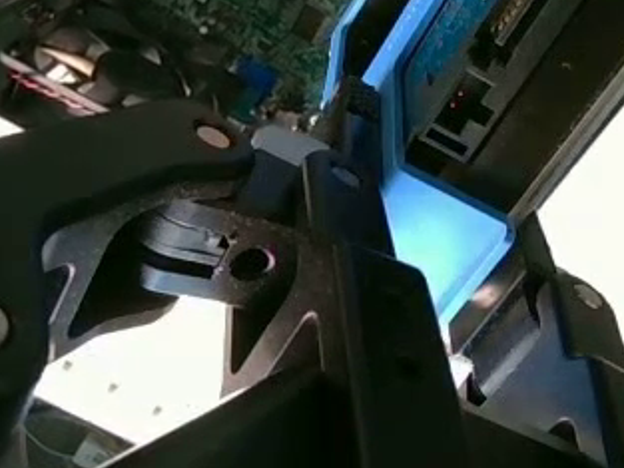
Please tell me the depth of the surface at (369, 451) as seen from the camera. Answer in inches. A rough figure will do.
Close to 3 inches.
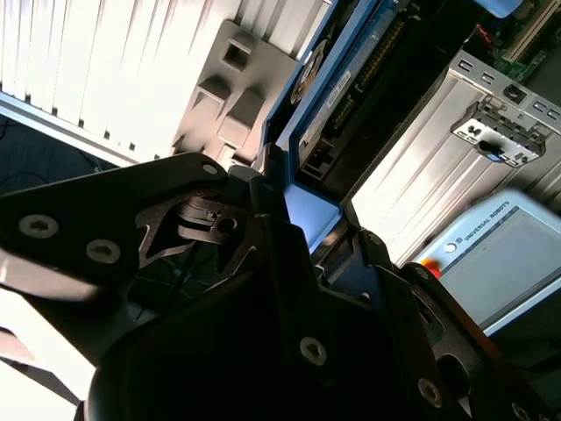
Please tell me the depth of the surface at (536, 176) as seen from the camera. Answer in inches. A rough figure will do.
Close to 20 inches.
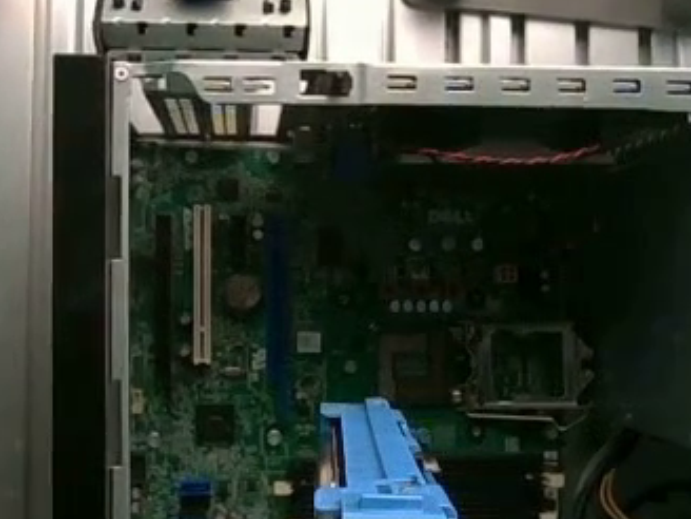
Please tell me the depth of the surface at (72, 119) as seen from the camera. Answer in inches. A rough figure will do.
Close to 12 inches.
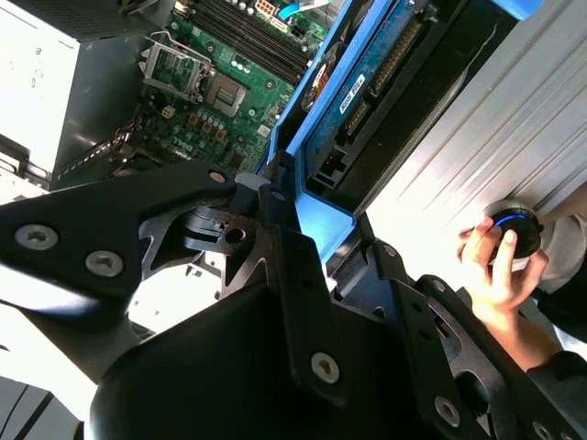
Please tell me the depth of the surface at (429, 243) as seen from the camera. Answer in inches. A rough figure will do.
Close to 20 inches.
